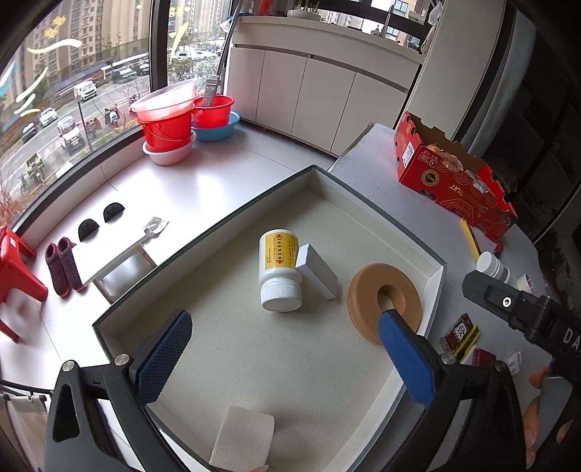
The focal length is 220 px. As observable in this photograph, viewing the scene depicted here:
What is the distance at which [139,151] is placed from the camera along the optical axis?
107.5cm

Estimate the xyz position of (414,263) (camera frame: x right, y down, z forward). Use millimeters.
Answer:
(161, 20, 244)

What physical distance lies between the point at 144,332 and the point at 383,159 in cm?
47.7

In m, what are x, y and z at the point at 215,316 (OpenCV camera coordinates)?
(-0.057, 0.056, 0.171)

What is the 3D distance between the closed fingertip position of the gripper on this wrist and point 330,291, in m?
0.067

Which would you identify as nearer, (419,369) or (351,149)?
(419,369)

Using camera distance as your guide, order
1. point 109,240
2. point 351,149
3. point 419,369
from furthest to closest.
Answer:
1. point 109,240
2. point 351,149
3. point 419,369

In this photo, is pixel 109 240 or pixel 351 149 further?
pixel 109 240

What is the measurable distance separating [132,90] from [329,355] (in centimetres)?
152.4

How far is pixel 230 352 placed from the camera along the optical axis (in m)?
0.157

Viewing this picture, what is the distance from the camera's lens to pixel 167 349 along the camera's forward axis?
8.0 centimetres

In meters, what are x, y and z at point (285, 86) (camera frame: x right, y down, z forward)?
(0.006, -0.967, 1.085)

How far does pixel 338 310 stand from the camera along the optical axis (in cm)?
19.4

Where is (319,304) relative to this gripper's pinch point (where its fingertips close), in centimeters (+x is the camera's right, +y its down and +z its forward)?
(3.1, 1.6, 6.4)

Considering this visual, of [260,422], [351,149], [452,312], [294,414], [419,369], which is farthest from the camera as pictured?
[351,149]

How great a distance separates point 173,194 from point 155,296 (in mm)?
968

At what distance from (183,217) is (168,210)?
0.092m

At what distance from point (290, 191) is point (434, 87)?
37.67 inches

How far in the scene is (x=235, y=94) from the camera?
1.284 meters

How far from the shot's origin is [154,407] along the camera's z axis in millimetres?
106

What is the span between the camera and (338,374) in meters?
0.160

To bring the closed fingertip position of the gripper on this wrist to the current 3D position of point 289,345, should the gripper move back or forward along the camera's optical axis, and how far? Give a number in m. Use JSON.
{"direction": "forward", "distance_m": 0.038}

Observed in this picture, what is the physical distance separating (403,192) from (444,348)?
0.867ft

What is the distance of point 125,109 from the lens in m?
0.877

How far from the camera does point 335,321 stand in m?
0.188

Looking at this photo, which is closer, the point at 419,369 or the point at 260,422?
the point at 419,369

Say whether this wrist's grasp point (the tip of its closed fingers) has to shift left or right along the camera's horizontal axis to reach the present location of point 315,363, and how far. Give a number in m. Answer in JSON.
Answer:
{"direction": "right", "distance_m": 0.025}
